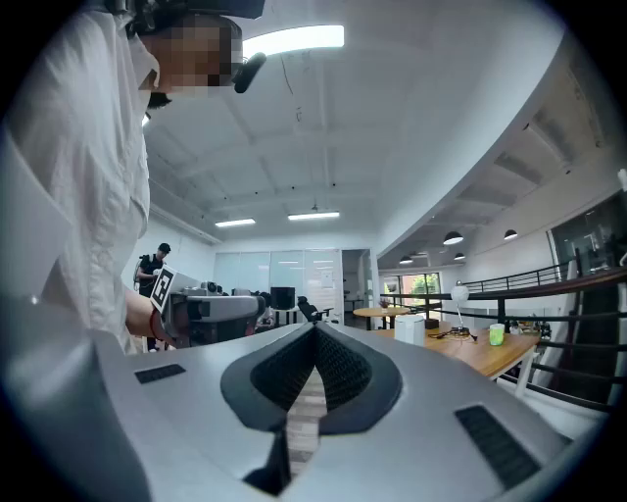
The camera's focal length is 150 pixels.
[request] Please identify which of the spot at x=416, y=188 and the kettle at x=410, y=329 is nearest the camera.
[A] the spot at x=416, y=188
[B] the kettle at x=410, y=329
[reply] B
[request] Kindly provide the distance between the spot at x=264, y=238 and the kettle at x=410, y=329.
[A] 4.8m
[B] 3.0m
[C] 1.8m
[D] 7.8m
[reply] A
[request] Along the viewing direction, how far away is the spot at x=346, y=260?
[A] 2.8m
[B] 5.9m
[reply] B
[request] In terms of distance from the camera, by what margin does the spot at x=264, y=238 exceed the spot at x=400, y=142?
[A] 5.1m
[B] 9.8m
[C] 1.3m
[D] 2.6m
[reply] D
[request] At what distance from the camera does the spot at x=419, y=223 appear?
[A] 8.8m
[B] 4.4m
[C] 2.2m
[reply] C
